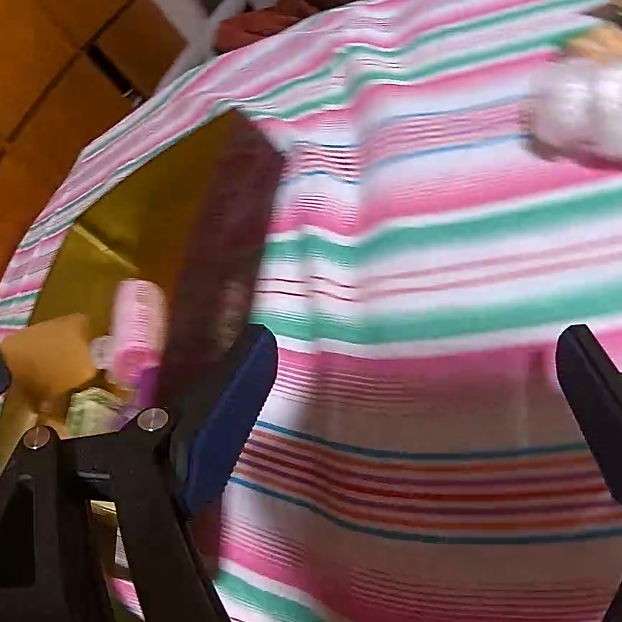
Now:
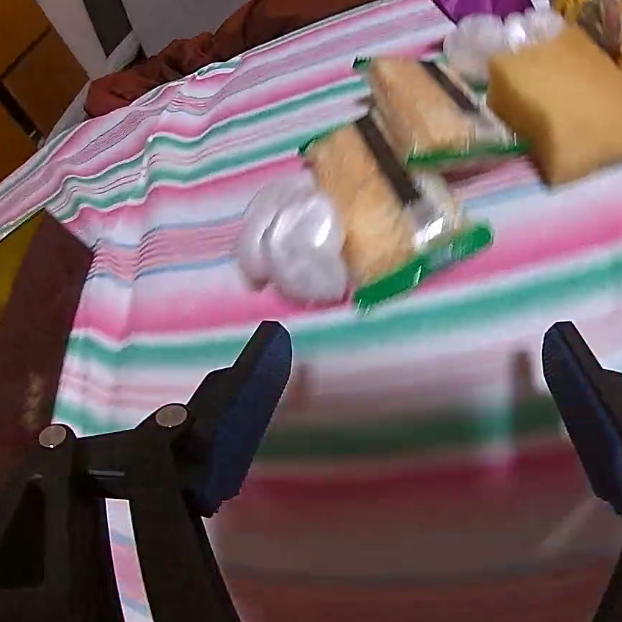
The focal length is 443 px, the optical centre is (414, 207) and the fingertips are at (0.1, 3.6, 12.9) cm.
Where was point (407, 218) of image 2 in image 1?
out of view
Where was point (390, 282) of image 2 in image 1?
out of view
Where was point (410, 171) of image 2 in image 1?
out of view
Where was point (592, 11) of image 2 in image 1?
out of view
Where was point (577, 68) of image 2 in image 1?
out of view
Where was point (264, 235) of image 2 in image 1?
[581, 101]
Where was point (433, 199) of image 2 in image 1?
out of view
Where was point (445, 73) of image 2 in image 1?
out of view
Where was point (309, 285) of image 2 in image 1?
out of view
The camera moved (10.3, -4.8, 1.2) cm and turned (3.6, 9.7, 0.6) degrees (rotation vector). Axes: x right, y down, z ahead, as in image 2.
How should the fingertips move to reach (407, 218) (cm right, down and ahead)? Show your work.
Match in image 1: out of view, so can't triangulate
Depth by eye ≈ 17.5 cm
Right of the camera = (x - centre x) · depth / focal length = (407 - 414) · 17.5 / 443 = -0.3 cm
Down from the camera = (y - centre y) · depth / focal length = (218 - 207) · 17.5 / 443 = 0.4 cm
Offset = (right, down, depth) - fingertips = (-0.3, 0.4, 17.5) - (0.1, 3.6, 12.9) = (-0.4, -3.2, 4.6) cm
Between the fingers? no
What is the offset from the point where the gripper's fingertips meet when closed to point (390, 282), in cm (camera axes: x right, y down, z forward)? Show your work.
Match in image 1: out of view, so can't triangulate
Depth by eye ≈ 17.0 cm
Right of the camera = (x - centre x) · depth / focal length = (390 - 414) · 17.0 / 443 = -0.9 cm
Down from the camera = (y - centre y) · depth / focal length = (282 - 207) · 17.0 / 443 = 2.9 cm
Offset = (right, down, depth) - fingertips = (-0.9, 2.9, 17.0) - (0.1, 3.6, 12.9) = (-1.0, -0.7, 4.1) cm
Between the fingers? no
